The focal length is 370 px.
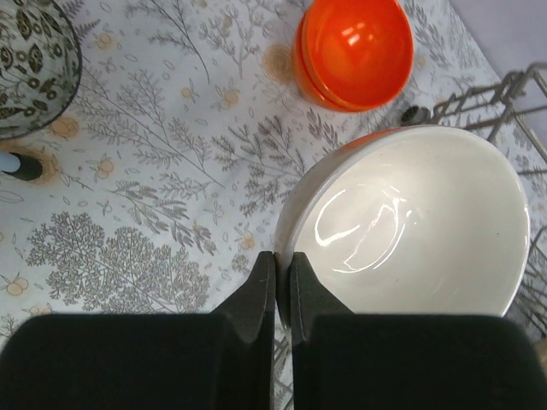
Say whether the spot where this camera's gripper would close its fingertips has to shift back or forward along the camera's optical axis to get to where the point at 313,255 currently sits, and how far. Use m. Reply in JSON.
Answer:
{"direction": "forward", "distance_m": 0.033}

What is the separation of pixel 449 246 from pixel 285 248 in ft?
0.346

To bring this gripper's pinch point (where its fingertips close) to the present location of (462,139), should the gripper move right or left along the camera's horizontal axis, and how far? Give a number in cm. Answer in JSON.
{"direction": "right", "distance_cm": 6.8}

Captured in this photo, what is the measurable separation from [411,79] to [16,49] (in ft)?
1.299

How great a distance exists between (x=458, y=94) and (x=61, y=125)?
45.3cm

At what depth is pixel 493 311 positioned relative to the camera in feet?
0.549

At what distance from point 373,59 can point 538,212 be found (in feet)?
1.254

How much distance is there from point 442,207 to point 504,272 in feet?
0.136

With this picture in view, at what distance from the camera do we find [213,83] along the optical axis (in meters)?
0.355

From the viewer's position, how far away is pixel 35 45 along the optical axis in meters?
0.291

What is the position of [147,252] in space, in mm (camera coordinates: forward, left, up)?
(336, 113, -43)

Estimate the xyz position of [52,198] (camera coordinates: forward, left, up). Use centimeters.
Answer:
(30.9, 18.1, 0.5)

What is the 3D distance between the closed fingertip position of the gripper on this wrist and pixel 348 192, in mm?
51

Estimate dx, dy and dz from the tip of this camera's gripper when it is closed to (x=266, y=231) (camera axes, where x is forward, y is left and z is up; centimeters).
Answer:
(22.7, 1.3, -0.7)

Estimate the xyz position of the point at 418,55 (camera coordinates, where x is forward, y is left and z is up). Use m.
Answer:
(0.444, -0.179, 0.185)

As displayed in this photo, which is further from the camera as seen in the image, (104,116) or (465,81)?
(465,81)

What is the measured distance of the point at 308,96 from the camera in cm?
35.2

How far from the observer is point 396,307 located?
0.190 m

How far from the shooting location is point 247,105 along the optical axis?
36.7 centimetres

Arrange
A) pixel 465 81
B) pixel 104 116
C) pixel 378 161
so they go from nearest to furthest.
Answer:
pixel 378 161 → pixel 104 116 → pixel 465 81

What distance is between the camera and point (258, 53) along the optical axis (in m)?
0.371

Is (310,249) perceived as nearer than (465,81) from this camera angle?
Yes

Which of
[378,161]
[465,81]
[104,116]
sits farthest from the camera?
[465,81]

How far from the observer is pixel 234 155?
1.192ft

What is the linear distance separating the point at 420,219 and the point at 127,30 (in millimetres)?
296

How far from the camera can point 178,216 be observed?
0.345 metres

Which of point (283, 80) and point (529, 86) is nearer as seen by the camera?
point (283, 80)
